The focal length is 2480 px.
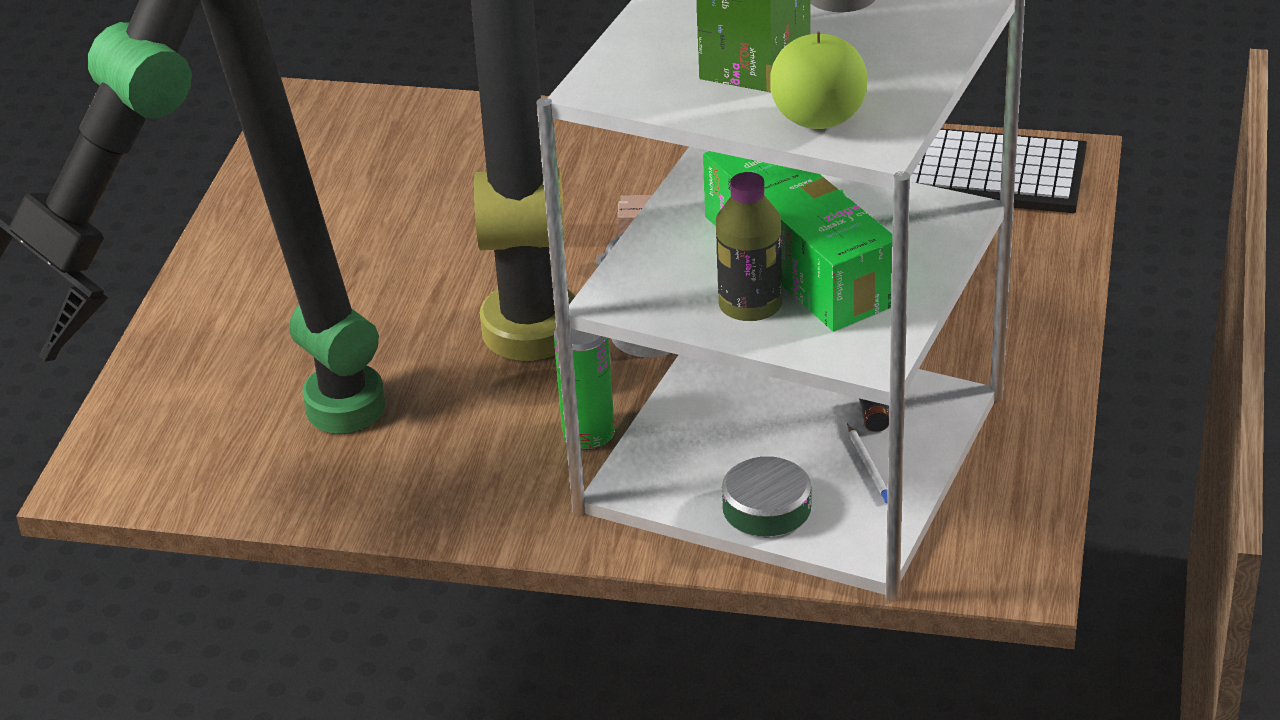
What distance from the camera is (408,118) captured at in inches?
117.40

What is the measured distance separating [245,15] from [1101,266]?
99.8 cm

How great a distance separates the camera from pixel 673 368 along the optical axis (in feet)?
8.39

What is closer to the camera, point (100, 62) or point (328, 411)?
point (100, 62)

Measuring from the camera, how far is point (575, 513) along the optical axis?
240.7cm

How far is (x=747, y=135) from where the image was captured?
6.773ft

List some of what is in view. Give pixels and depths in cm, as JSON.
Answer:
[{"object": "pen", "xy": [868, 463], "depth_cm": 241.5}]

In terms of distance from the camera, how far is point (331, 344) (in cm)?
244.7

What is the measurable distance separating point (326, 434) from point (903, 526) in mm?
600

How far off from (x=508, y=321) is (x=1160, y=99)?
1.89 metres

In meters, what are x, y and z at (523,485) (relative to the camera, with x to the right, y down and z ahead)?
(-0.115, 0.124, 2.449)

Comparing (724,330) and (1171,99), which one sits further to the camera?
(1171,99)

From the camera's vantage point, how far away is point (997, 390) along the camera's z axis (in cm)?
250.3

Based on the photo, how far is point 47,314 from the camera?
382.4 centimetres

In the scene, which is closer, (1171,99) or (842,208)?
(842,208)

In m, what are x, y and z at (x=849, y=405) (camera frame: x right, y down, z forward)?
(0.211, 0.046, 2.498)

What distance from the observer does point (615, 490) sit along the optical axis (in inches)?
95.04

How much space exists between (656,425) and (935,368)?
11.94 inches
